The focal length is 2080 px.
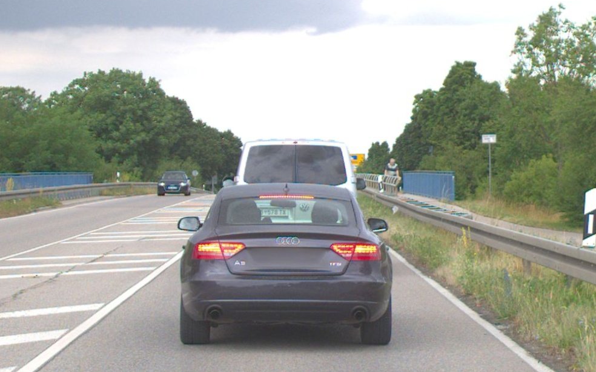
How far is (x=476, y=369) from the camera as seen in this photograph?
15758mm

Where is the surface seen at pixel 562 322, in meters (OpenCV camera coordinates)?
(2.34, 1.20, 18.30)

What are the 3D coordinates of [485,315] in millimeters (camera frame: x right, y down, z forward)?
(1953, 1342, 21581)

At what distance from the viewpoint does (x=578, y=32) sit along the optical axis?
2466 inches

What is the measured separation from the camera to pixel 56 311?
70.7 feet

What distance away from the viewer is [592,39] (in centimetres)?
6140

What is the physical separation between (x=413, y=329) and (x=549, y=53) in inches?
1730

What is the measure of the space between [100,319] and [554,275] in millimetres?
5320

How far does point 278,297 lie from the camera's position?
16913 mm

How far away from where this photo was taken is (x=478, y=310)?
72.9ft

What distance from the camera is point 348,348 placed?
1750 cm

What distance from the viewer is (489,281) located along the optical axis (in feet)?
78.9

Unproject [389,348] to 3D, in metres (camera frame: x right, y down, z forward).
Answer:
(0.78, 1.36, 17.51)

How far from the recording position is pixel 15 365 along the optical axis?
15.9 metres

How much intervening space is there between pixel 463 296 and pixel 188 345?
754cm

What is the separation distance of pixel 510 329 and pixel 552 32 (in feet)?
141
